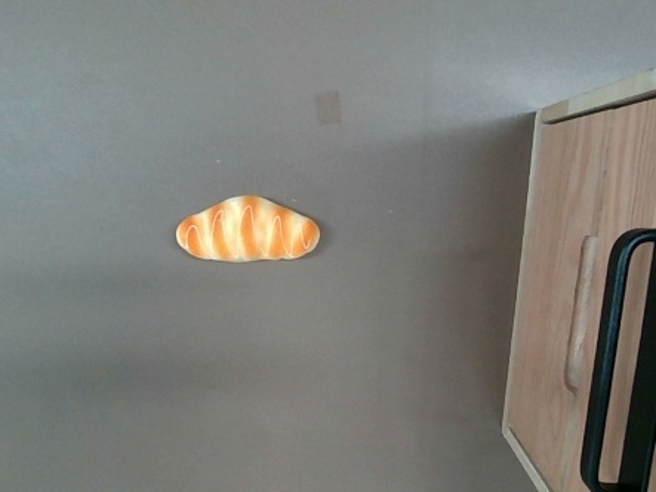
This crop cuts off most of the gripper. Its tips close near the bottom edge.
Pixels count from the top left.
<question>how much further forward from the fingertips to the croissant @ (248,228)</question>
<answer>That'd be 39.1 cm.</answer>
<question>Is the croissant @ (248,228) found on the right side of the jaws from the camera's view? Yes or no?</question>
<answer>no</answer>
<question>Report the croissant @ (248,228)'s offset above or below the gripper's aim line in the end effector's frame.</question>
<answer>Move 5.4 cm up.</answer>
